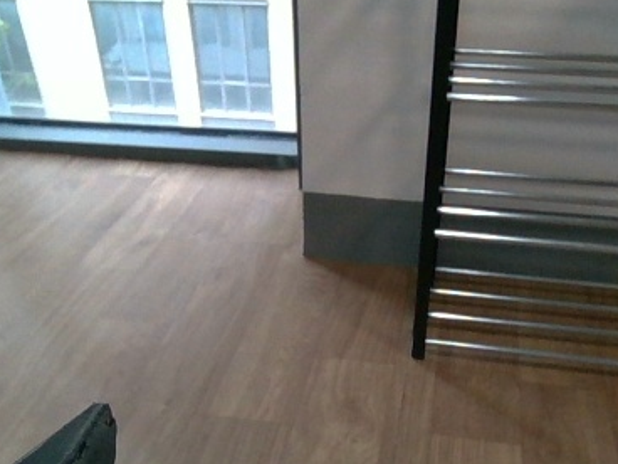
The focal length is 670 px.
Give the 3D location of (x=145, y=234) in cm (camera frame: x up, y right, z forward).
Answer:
(-0.6, -28.9, 120.4)

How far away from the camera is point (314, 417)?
79.0 centimetres

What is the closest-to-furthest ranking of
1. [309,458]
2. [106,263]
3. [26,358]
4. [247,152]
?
[309,458] < [26,358] < [106,263] < [247,152]

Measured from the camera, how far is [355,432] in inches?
30.20

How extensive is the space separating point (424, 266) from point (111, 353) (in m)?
0.43

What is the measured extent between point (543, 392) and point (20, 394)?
0.66 meters

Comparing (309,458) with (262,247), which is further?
(262,247)

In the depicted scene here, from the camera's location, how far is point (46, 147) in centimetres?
156.9

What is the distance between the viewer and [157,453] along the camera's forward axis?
752 mm

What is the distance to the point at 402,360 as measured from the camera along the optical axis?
0.88m

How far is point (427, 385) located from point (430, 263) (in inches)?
6.13

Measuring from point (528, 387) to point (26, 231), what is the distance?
0.91m

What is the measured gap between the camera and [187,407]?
81.1 centimetres

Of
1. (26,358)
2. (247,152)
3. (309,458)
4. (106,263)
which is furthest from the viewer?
(247,152)

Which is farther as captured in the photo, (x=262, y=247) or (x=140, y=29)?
(x=140, y=29)

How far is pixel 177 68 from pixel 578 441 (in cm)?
130.9

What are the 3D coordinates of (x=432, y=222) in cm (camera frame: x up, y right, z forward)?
(1.0, 14.8, 79.7)

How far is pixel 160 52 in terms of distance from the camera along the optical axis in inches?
66.34

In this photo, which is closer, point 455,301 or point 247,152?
point 455,301

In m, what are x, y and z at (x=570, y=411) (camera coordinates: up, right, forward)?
(-0.217, 0.318, 0.785)

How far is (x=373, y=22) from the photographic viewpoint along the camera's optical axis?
92.9 cm

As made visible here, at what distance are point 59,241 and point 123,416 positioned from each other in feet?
1.60

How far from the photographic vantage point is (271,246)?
3.804ft
